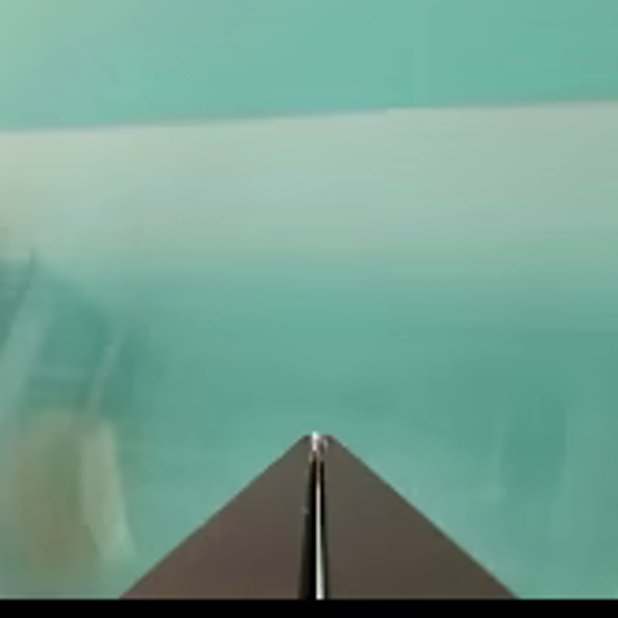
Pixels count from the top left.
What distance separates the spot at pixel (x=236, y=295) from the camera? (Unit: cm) 64.4 centimetres
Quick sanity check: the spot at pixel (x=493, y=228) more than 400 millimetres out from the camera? Yes
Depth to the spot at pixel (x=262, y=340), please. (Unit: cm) 61.8 centimetres
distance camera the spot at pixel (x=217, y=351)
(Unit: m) 0.627 metres
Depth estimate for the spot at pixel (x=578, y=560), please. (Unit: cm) 48.2 centimetres
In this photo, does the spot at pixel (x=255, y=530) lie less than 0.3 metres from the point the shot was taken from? Yes
